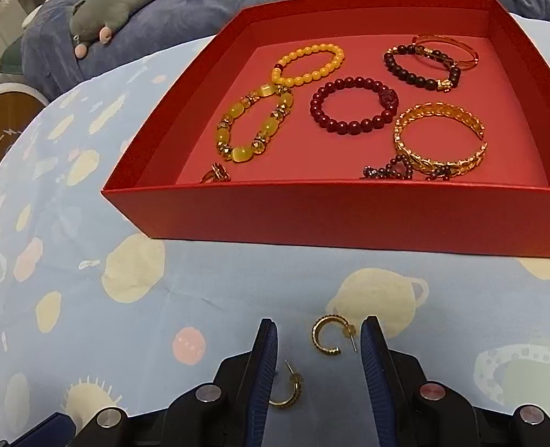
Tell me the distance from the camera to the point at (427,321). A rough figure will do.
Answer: About 13 centimetres
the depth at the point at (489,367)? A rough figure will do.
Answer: About 11 centimetres
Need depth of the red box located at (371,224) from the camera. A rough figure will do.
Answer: About 13 centimetres
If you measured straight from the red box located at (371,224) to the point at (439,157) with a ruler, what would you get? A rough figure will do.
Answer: About 8 centimetres
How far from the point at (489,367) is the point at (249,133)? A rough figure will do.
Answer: About 20 centimetres
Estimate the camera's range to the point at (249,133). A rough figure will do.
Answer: About 23 centimetres
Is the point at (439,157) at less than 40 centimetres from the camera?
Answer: Yes
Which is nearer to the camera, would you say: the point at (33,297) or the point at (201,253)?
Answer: The point at (201,253)
